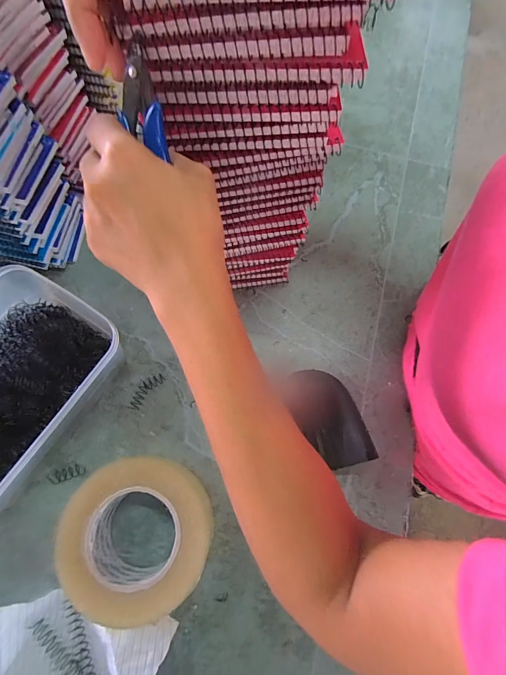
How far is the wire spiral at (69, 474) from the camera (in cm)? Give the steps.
Opposite edges: (46, 479), (85, 467)
True span ≈ 4.3 cm
Span in pixels = √((85 − 46)² + (479 − 467)²) = 41 px
Focal length ≈ 330 px
Depth = focal length × true span / span in pixels = 330 × 4.3 / 41 = 34.6 cm
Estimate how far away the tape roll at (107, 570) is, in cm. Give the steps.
Opposite edges: (133, 457), (133, 628)
True span ≈ 16.3 cm
Span in pixels = 628 − 457 = 171 px
Depth = focal length × true span / span in pixels = 330 × 16.3 / 171 = 31.5 cm
